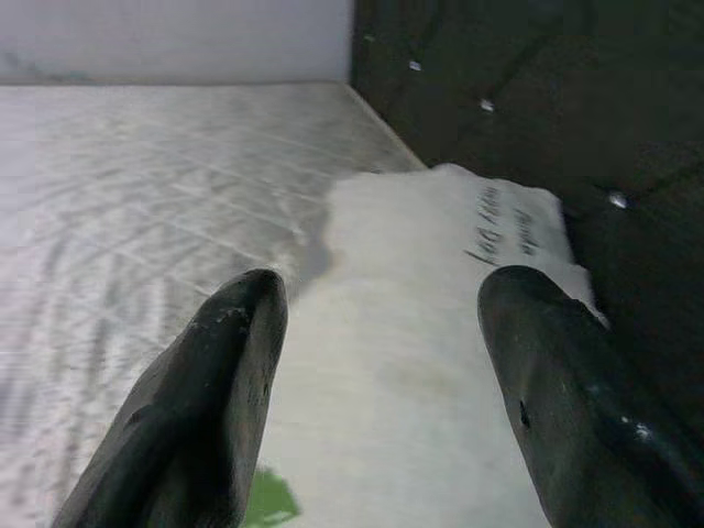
### Range to the pillow seen at [419, 331]?
0.331 meters

### nearer the camera? the point at [149, 212] or the point at [602, 106]
the point at [602, 106]

### Tell me how far into the scene the point at [509, 242] sits, measured from the camera.
0.427 meters

### The point at [319, 264] is how far from the camera?
0.445 meters

